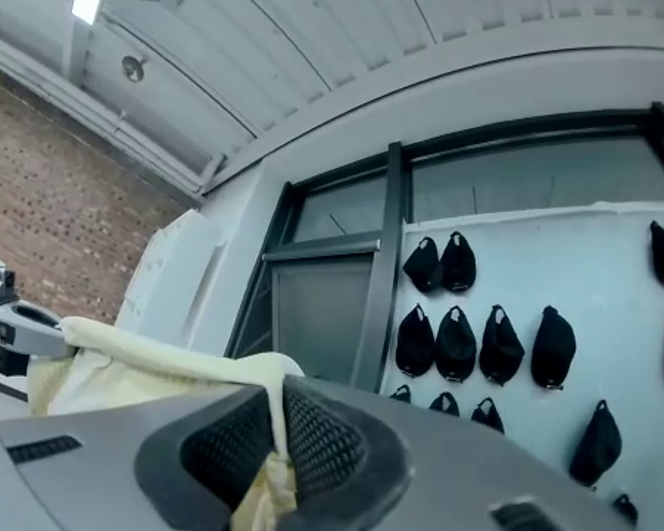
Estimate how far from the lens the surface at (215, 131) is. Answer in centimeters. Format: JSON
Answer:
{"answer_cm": 169.5}
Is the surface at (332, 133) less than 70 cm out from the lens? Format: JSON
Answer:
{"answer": false}
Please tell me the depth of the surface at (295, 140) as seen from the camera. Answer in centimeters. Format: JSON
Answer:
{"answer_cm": 151.1}
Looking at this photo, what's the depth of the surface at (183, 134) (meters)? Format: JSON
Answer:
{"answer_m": 1.713}
